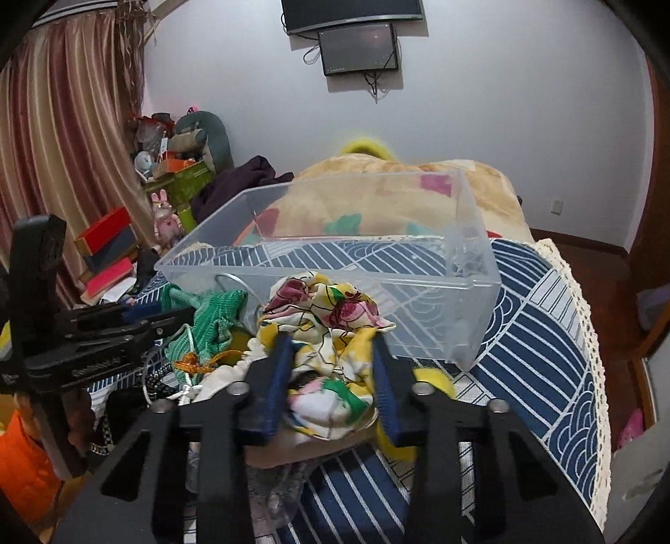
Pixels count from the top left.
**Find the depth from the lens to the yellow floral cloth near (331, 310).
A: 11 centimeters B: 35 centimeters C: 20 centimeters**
A

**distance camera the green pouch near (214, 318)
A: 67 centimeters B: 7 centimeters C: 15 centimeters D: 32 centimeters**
C

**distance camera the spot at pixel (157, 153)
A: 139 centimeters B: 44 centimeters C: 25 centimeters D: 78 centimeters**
A

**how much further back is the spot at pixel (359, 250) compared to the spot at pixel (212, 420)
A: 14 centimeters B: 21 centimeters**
B

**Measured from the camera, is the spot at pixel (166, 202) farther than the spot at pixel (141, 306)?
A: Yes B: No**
A

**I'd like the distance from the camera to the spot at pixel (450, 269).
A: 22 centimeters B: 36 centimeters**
A

